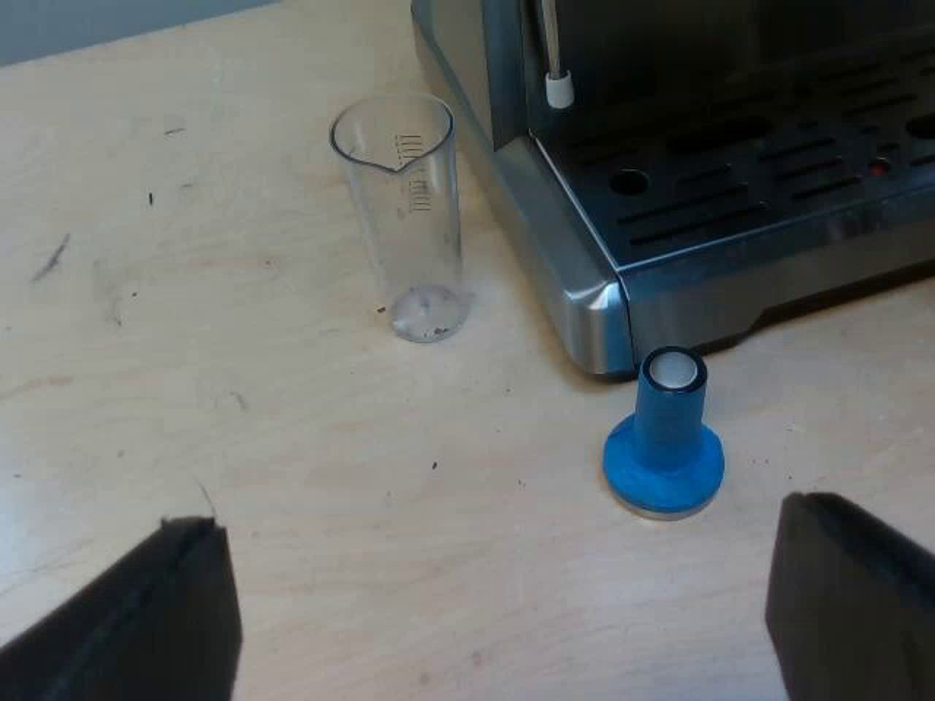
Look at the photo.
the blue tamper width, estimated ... 4 centimetres.
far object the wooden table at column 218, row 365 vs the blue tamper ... The wooden table.
